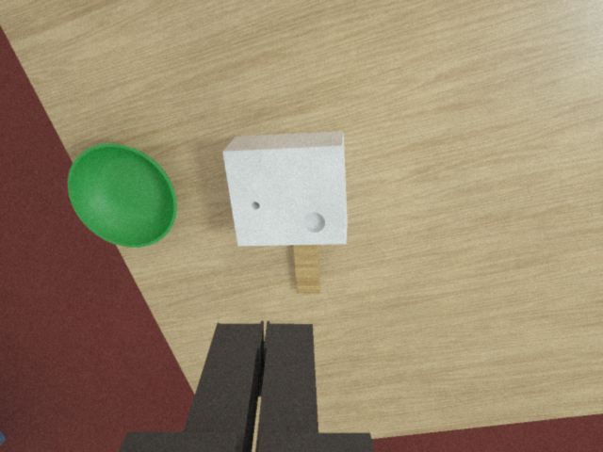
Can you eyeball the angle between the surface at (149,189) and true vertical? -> 90°.
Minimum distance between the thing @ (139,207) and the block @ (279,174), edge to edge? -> 5.5 centimetres.
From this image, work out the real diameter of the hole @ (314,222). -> 1.9 centimetres.
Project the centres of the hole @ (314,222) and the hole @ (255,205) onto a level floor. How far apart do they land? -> 5.1 centimetres.
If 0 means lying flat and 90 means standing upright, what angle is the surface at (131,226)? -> 45°.
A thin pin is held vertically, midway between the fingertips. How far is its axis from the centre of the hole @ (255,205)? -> 7.2 centimetres.
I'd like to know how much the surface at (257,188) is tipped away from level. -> 0°.
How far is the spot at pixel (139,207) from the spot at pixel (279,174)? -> 16.0 centimetres.
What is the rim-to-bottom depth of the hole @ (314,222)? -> 0.7 centimetres.
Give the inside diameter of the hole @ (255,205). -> 0.7 centimetres.
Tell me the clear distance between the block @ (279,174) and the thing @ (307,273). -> 0.8 centimetres.
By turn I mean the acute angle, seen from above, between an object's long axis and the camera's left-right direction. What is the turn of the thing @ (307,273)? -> 86°.
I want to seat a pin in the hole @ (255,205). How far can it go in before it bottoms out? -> 1.0 centimetres.
